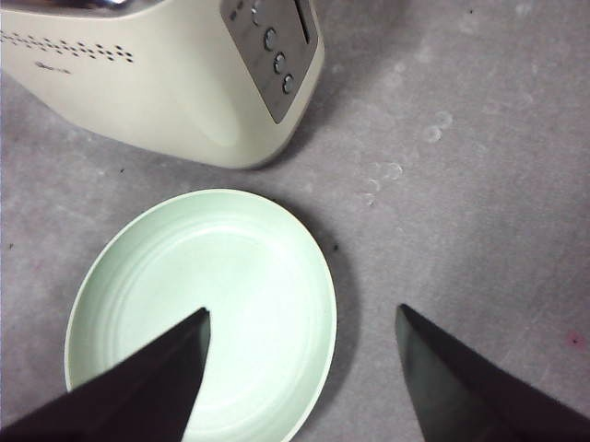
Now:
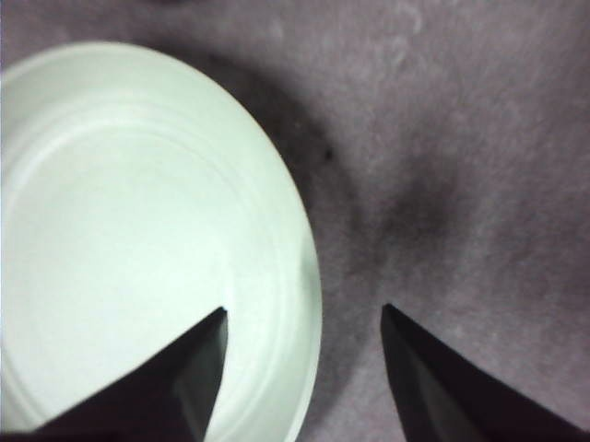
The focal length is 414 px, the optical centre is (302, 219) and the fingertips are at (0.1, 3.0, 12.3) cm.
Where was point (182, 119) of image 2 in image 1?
[256, 226]
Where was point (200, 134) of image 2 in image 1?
[266, 233]
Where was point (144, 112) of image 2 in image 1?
[233, 225]
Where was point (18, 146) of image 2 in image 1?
[155, 242]
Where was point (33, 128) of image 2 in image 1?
[166, 233]
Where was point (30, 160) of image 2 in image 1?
[159, 250]
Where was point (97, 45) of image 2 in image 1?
[208, 190]
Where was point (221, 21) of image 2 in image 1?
[279, 183]
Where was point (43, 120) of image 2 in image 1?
[173, 228]
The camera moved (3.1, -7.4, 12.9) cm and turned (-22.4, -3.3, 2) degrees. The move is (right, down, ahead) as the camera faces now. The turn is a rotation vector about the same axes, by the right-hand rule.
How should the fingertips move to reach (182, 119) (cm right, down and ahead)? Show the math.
Match in image 1: (256, 226)
Lens distortion: small
Without the rotation = (256, 226) rotated by (22.4, 3.3, -2) degrees = (275, 58)
Shift in x = 275 - 182 = 93 px
Pixels from centre = 275 - 302 = -27 px
Depth = (focal length * move right - pixels from centre * move ahead) / shift = (414 * 3.1 - (-27) * 12.9) / 93 = (1283.4 - (-348.3)) / 93 = 1631.7 / 93 = 17.5 cm
Right of the camera = (x - centre x) * depth / focal length = (182 - 302) * 17.5 / 414 = -5.1 cm
Down from the camera = (y - centre y) * depth / focal length = (119 - 219) * 17.5 / 414 = -4.2 cm
From the fingertips = (right, down, depth) - fingertips = (-5.1, -4.2, 17.5) - (0.1, 3.0, 12.3) = (-5.2, -7.2, 5.2) cm
If I closed now, would that point be between the fingertips? no
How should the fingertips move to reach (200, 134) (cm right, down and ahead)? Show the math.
Match in image 1: (266, 233)
Lens distortion: small
Without the rotation = (266, 233) rotated by (22.4, 3.3, -2) degrees = (286, 66)
Shift in x = 286 - 200 = 86 px
Pixels from centre = 286 - 302 = -16 px
Depth = (focal length * move right - pixels from centre * move ahead) / shift = (414 * 3.1 - (-16) * 12.9) / 86 = (1283.4 - (-206.4)) / 86 = 1489.8 / 86 = 17.3 cm
Right of the camera = (x - centre x) * depth / focal length = (200 - 302) * 17.3 / 414 = -4.3 cm
Down from the camera = (y - centre y) * depth / focal length = (134 - 219) * 17.3 / 414 = -3.6 cm
From the fingertips = (right, down, depth) - fingertips = (-4.3, -3.6, 17.3) - (0.1, 3.0, 12.3) = (-4.4, -6.6, 5.0) cm
If I closed now, would that point be between the fingertips? no
